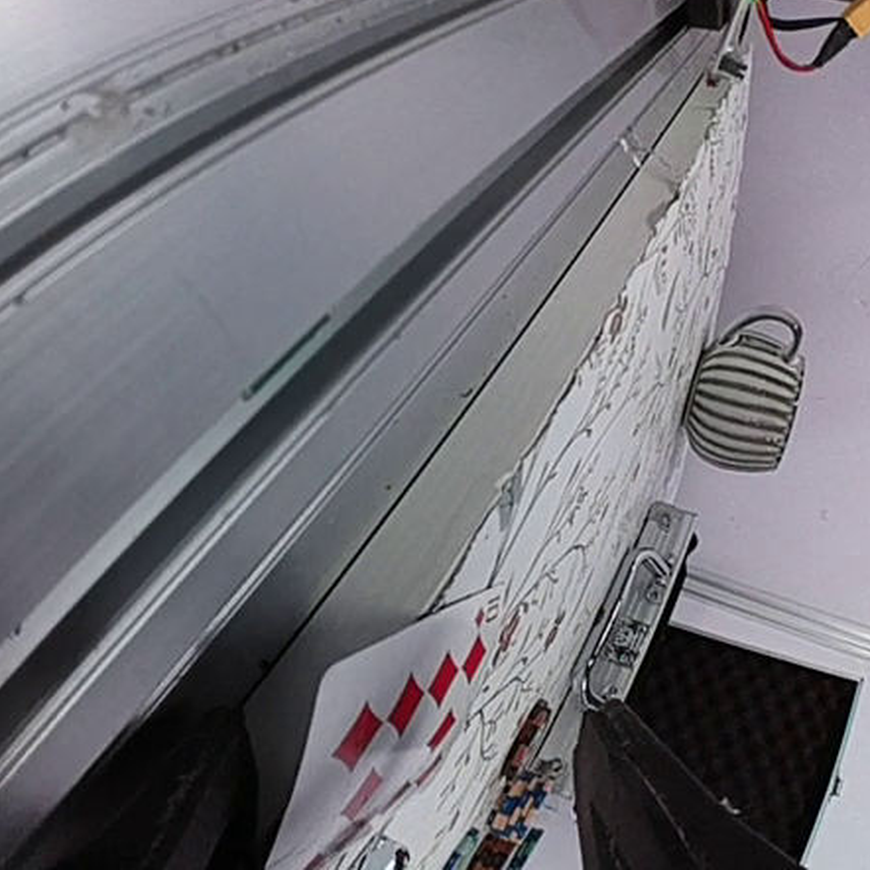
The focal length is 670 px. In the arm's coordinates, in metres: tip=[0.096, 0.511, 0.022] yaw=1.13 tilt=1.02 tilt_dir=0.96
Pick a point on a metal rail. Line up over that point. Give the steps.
Metal rail: at (170, 319)
Where the gripper would land: (357, 706)
Error right in the image: about -0.014 m
Error up in the image: about 0.074 m
Image right, in the arm's axes = (cos(yaw), sin(yaw)) = (cos(1.13), sin(1.13)) = (0.427, 0.904)
Image up, in the arm's axes = (-sin(yaw), cos(yaw)) = (-0.904, 0.427)
Move = error right * image right + error up * image up = -0.014 * (0.427, 0.904) + 0.074 * (-0.904, 0.427) = (-0.073, 0.019) m
New position = tip + move = (0.096, 0.511) + (-0.073, 0.019) = (0.023, 0.530) m
Distance to move = sqrt((-0.073)^2 + 0.019^2) = 0.075 m
Lined up before the move (within 0.02 m)? 0.075 >= 0.02, so no
